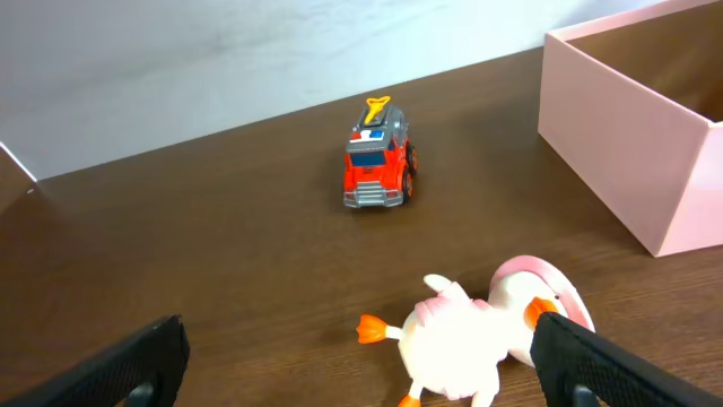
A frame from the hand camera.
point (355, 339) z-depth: 25.4cm
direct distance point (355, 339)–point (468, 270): 9.8cm
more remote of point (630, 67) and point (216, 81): point (216, 81)
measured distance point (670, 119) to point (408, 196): 19.8cm
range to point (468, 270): 27.7cm
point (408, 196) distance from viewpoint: 34.8cm
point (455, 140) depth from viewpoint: 41.7cm
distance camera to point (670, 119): 20.6cm
